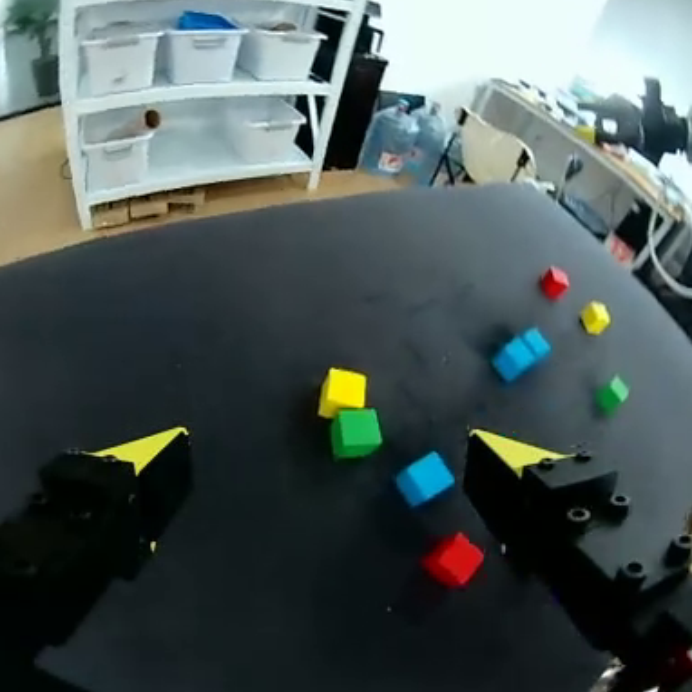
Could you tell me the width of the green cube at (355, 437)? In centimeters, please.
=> 3.6 centimetres
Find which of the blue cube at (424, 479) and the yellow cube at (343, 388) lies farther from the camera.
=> the yellow cube
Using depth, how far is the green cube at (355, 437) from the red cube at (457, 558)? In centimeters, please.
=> 12.2 centimetres
